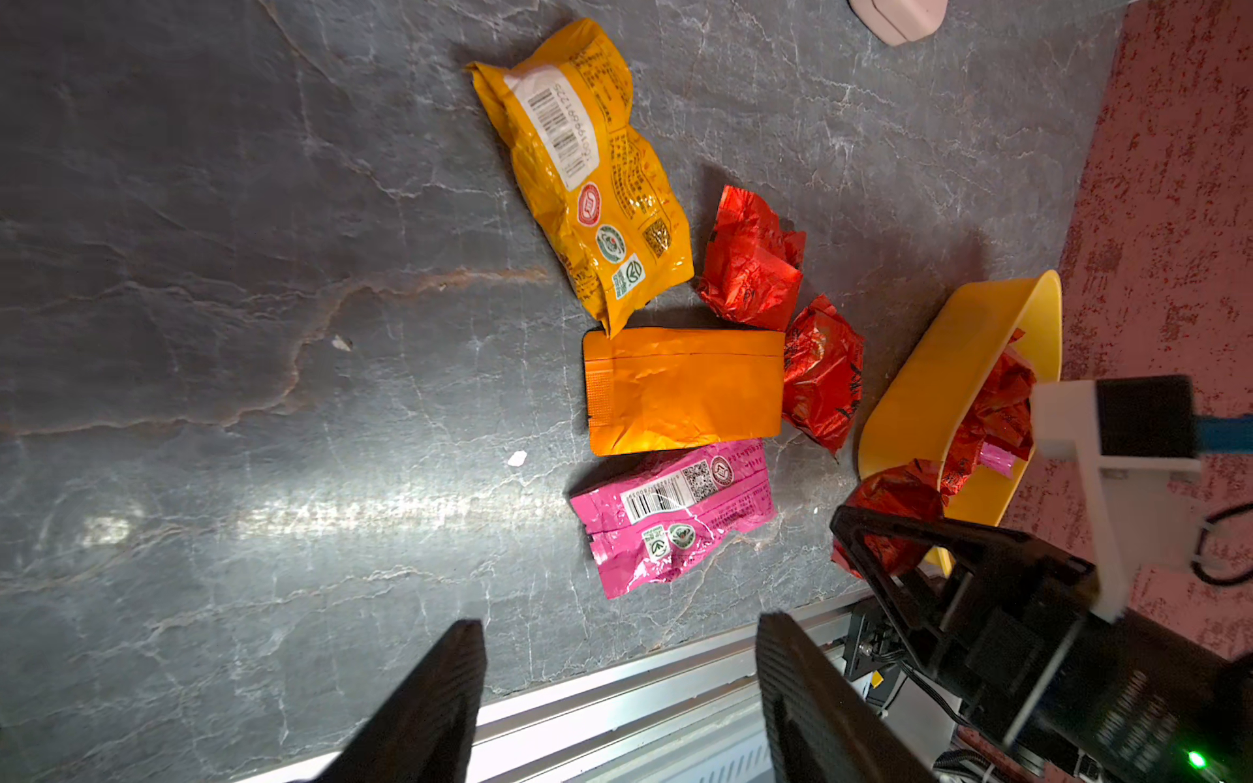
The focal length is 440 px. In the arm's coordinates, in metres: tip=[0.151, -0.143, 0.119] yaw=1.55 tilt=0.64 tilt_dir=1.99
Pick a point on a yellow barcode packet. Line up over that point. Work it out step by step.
Yellow barcode packet: at (594, 183)
Where the gripper would land: (473, 466)
Error right in the image: about 0.045 m
Error up in the image: about 0.105 m
Image right, in the arm's axes = (cos(yaw), sin(yaw)) = (cos(1.55), sin(1.55)) = (0.021, 1.000)
Image up, in the arm's axes = (-sin(yaw), cos(yaw)) = (-1.000, 0.021)
Move = error right * image right + error up * image up = 0.045 * (0.021, 1.000) + 0.105 * (-1.000, 0.021) = (-0.104, 0.047) m
Target = tip + move = (0.151, -0.143) + (-0.104, 0.047) = (0.047, -0.096) m
Length of the move = sqrt((-0.104)^2 + 0.047^2) = 0.114 m
Lined up before the move (within 0.02 m)? 0.114 >= 0.02, so no
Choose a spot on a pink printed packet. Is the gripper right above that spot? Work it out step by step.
Pink printed packet: at (658, 517)
Where the gripper would land: (473, 466)
Error right in the image: about 0.080 m
Error up in the image: about -0.035 m
Image right, in the arm's axes = (cos(yaw), sin(yaw)) = (cos(1.55), sin(1.55)) = (0.021, 1.000)
Image up, in the arm's axes = (-sin(yaw), cos(yaw)) = (-1.000, 0.021)
Move = error right * image right + error up * image up = 0.080 * (0.021, 1.000) + (-0.035) * (-1.000, 0.021) = (0.037, 0.079) m
Target = tip + move = (0.151, -0.143) + (0.037, 0.079) = (0.188, -0.064) m
Length of the move = sqrt(0.037^2 + 0.079^2) = 0.087 m
Lined up (within 0.02 m)? 0.087 >= 0.02, so no
